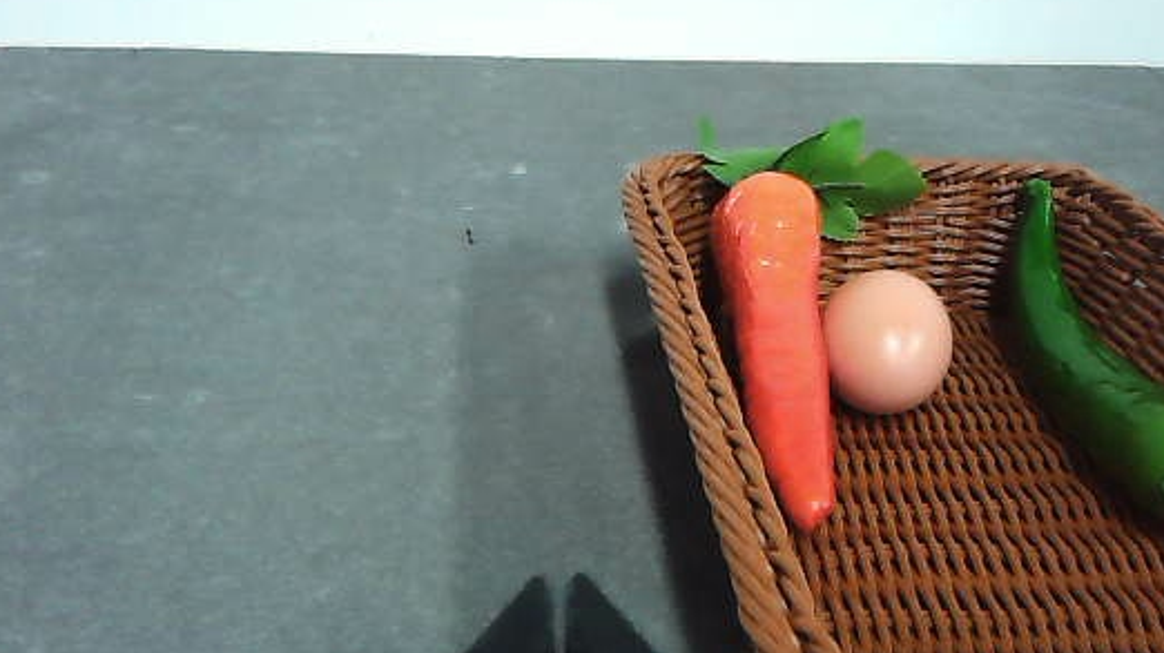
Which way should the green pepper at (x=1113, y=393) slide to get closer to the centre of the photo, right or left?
left
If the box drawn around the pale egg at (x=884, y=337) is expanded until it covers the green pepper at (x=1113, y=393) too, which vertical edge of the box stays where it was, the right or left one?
left
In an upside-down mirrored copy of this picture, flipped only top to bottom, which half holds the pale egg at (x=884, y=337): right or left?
right
